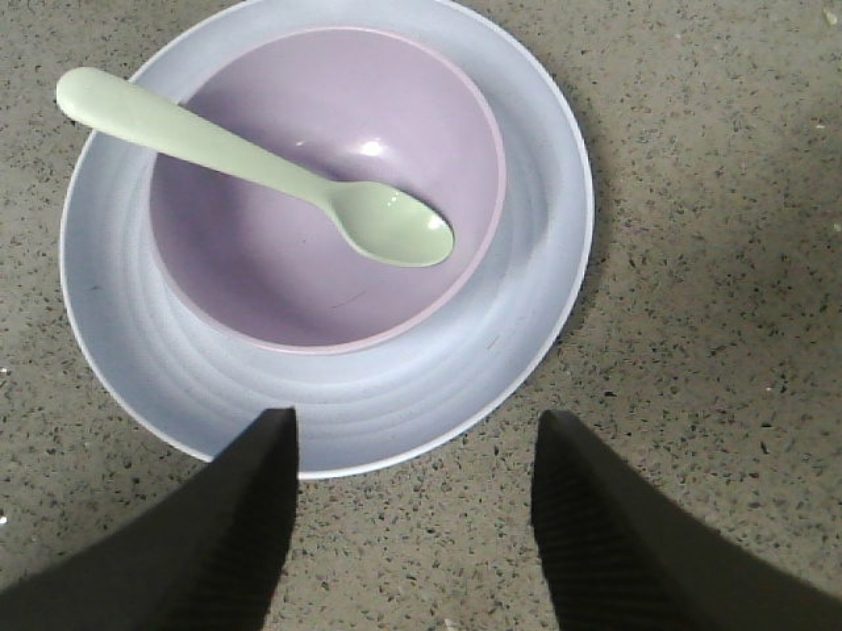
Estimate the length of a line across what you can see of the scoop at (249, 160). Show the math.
Actual span ~ 15.0 cm
Edge pixels: (64, 74), (449, 254)
Span in pixels = sqrt((449 - 64)**2 + (254 - 74)**2) = 425 px
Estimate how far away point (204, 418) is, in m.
0.243
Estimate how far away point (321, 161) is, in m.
0.294
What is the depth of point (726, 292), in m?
0.263
